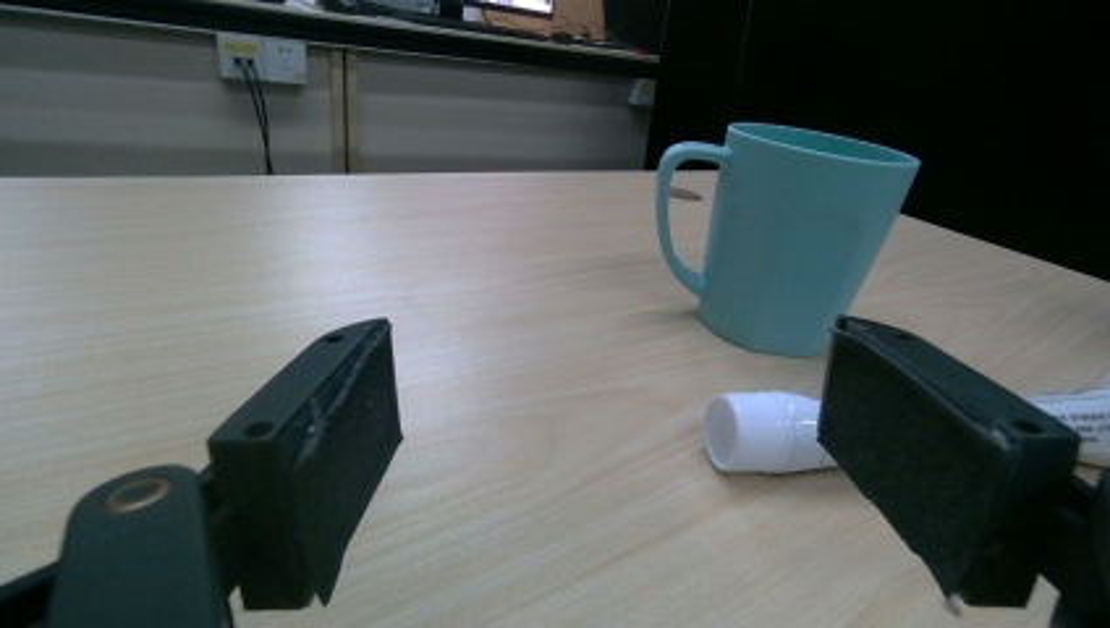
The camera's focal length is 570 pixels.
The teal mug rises 0.101 metres from the tabletop.
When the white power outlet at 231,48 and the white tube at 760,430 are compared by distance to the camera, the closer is the white tube.
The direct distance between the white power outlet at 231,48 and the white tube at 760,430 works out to 1.352 metres.
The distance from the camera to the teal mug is 0.251 metres.
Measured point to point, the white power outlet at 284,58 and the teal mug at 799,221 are 1.289 metres apart.
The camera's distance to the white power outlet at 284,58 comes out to 1.213 metres.
